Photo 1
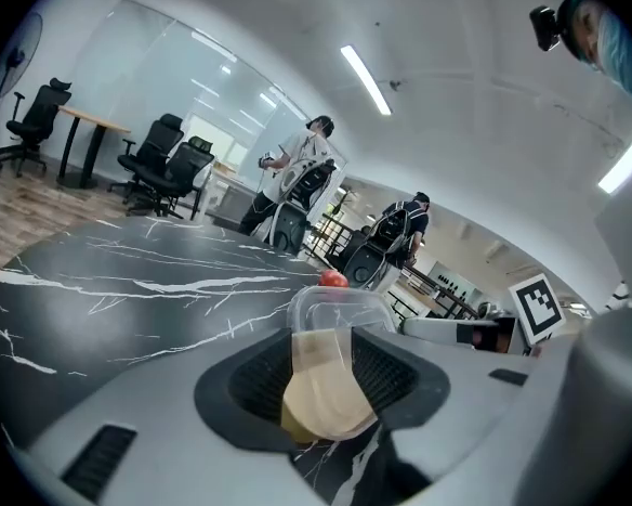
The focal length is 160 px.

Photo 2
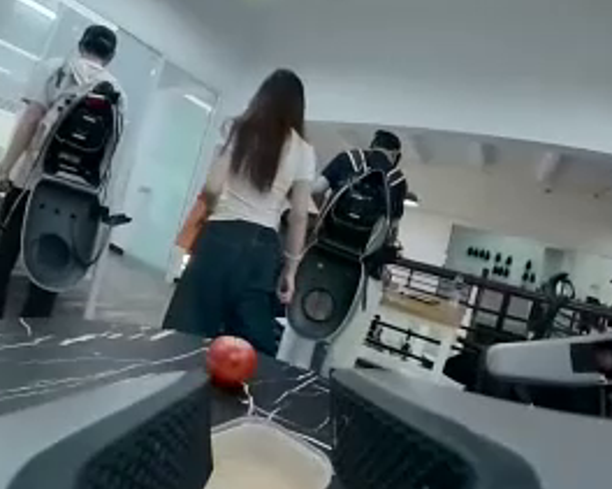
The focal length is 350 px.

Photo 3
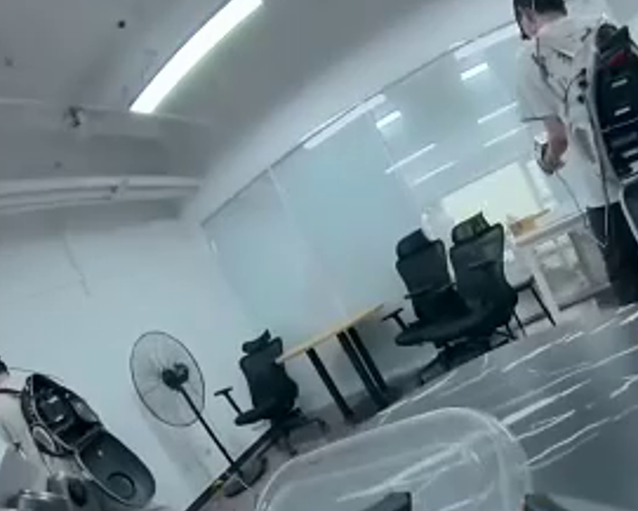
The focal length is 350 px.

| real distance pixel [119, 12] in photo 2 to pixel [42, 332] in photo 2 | 3.4 m. |
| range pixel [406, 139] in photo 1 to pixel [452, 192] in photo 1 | 1.7 m. |
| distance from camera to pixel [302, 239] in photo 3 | 3.6 m. |
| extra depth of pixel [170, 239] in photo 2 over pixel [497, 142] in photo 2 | 1.1 m. |
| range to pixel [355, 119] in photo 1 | 3.1 m. |
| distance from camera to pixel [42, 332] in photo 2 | 0.5 m. |
